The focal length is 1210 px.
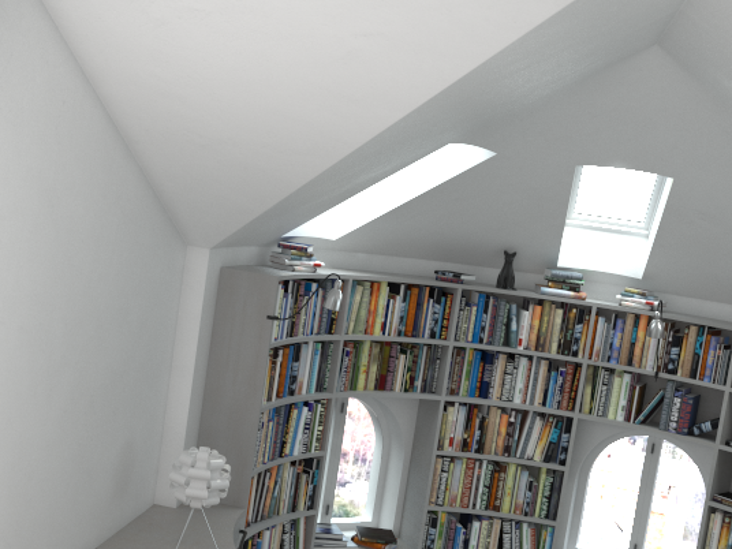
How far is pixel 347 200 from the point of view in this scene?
7.79 metres

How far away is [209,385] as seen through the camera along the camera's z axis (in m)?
6.94

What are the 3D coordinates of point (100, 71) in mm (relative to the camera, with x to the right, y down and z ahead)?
(-1062, -812, 4801)

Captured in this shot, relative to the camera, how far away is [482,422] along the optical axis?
8.41 meters

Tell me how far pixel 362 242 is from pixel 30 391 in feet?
11.7

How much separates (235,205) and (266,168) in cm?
56

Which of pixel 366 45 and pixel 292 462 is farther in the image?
pixel 292 462

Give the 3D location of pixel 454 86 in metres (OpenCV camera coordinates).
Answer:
(0.32, -0.68, 4.48)

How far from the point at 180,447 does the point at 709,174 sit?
342cm

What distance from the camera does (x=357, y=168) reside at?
19.2ft

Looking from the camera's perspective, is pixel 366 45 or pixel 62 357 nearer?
pixel 366 45

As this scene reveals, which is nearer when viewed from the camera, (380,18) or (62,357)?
(380,18)

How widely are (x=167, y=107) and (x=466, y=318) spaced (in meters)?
3.78

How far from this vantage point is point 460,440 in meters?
8.39

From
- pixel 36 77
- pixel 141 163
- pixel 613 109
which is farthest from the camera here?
pixel 613 109

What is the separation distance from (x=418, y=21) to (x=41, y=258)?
176 cm

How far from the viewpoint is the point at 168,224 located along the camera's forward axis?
623 cm

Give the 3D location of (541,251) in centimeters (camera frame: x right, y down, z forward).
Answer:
(119, -15, 839)

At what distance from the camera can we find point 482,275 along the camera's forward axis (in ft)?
28.3

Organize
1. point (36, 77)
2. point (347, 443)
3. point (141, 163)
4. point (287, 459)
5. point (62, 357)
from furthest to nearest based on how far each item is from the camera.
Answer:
point (347, 443)
point (287, 459)
point (141, 163)
point (62, 357)
point (36, 77)

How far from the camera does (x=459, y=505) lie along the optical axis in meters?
8.46

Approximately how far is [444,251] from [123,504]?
10.3ft

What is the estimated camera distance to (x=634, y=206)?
69.2 feet
